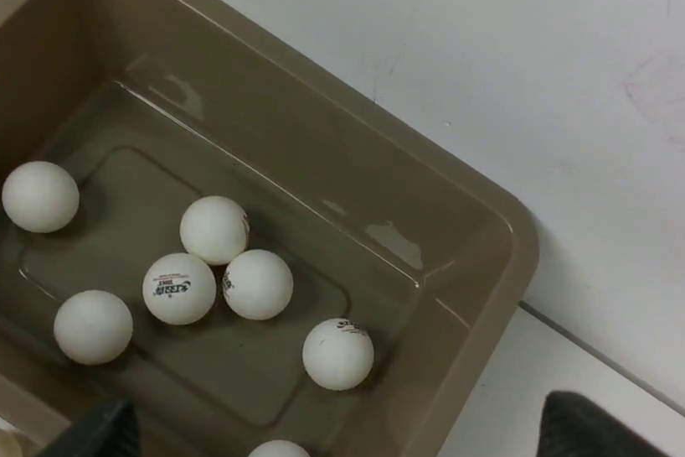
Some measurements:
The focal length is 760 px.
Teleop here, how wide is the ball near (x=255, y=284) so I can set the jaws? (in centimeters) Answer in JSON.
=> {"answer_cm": 3.6}
